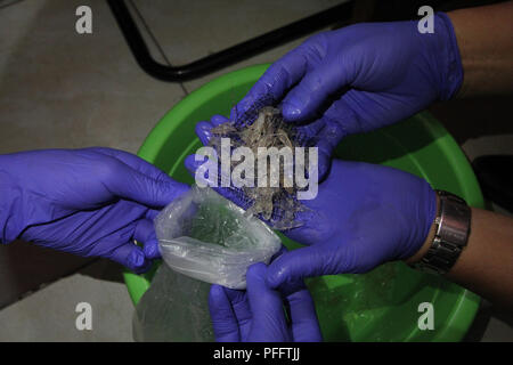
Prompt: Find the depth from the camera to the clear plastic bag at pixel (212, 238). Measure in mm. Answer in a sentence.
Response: The distance between the lens and the clear plastic bag at pixel (212, 238) is 417 mm.

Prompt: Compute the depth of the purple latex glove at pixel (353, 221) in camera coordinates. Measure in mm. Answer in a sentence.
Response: The estimated depth of the purple latex glove at pixel (353, 221) from the camera is 377 mm.

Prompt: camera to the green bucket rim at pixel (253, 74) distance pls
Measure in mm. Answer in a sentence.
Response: Relative to the camera, the green bucket rim at pixel (253, 74) sits at a depth of 461 mm.

